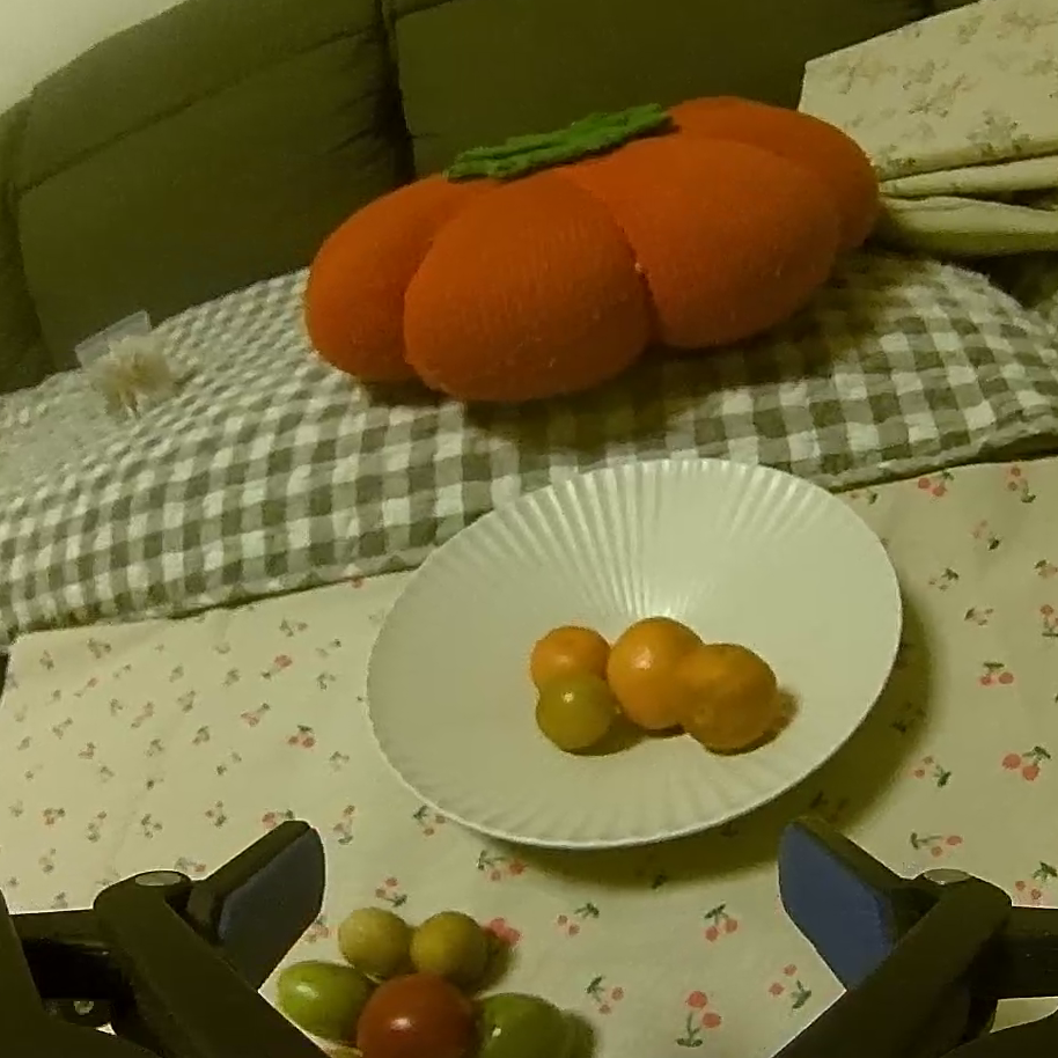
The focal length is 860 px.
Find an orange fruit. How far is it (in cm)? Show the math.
Pixel: (645, 658)
Opposite edges: (635, 723), (663, 618)
Size in pixels = sqrt((663 - 635)**2 + (723 - 618)**2) = 109 px
True size ~ 4.1 cm
Distance = focal length * true size / size in pixels = 860 * 4.1 / 109 = 32.3 cm
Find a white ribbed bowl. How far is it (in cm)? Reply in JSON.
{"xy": [748, 553], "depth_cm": 37.0}
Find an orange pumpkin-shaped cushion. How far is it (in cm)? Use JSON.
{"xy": [690, 235], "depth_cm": 39.1}
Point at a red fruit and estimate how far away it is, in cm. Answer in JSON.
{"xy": [413, 1023], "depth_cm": 23.8}
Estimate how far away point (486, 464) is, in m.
0.455
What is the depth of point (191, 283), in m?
0.918
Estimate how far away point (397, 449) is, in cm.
47.3
